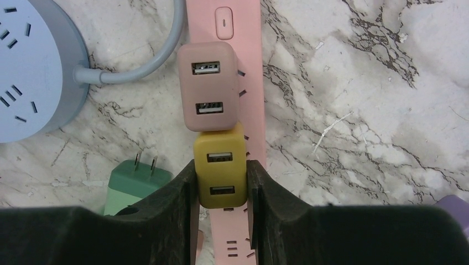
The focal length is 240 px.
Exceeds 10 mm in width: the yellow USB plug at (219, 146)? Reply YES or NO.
YES
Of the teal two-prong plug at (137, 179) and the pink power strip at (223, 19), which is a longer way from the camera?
teal two-prong plug
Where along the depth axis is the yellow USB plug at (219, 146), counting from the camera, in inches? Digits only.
4.6
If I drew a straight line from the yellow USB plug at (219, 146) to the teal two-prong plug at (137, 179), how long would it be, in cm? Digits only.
9.1
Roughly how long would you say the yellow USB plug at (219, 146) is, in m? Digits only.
0.040
